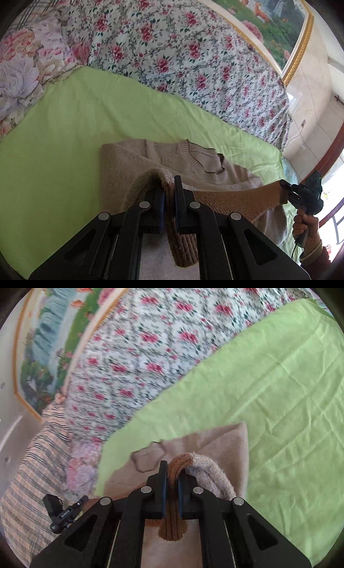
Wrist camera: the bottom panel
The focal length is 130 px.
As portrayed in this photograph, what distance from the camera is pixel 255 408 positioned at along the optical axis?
187 mm

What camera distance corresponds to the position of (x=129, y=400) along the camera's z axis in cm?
48.1

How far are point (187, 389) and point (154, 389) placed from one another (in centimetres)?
14.1

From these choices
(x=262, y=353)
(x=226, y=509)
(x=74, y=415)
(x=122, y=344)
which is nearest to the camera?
(x=226, y=509)

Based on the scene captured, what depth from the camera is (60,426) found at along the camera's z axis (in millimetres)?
636

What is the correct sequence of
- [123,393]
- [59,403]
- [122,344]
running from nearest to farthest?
[122,344], [123,393], [59,403]

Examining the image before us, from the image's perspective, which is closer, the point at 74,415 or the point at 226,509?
the point at 226,509

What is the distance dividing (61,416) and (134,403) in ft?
2.049

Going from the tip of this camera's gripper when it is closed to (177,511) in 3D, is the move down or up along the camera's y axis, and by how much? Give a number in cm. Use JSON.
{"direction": "down", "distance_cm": 2.9}

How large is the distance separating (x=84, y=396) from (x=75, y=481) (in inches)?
18.97

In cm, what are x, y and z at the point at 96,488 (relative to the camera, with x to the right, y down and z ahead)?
(-38.7, 30.4, 56.4)

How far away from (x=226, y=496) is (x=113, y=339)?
0.486 meters

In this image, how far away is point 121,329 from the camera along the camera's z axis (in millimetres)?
311

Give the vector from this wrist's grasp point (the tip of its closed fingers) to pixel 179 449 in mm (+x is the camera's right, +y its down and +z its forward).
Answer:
(20, 5, 159)

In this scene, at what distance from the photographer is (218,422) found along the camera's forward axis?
0.247 meters

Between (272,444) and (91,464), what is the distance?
800mm

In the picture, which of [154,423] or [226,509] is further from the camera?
[154,423]

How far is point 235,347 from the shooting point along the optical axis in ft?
0.847

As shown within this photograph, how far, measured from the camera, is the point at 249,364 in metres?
0.225

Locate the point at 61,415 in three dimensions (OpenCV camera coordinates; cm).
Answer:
(-73.9, -9.9, 66.6)

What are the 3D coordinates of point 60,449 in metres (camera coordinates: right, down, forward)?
(-0.695, 0.123, 0.611)

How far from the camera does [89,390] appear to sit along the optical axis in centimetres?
44.8

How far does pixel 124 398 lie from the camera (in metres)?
0.477

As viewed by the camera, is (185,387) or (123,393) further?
(123,393)

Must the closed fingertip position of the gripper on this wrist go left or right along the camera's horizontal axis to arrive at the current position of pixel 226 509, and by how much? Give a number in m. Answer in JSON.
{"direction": "right", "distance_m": 0.032}

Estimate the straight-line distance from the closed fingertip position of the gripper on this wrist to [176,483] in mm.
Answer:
34

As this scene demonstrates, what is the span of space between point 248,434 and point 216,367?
0.647ft
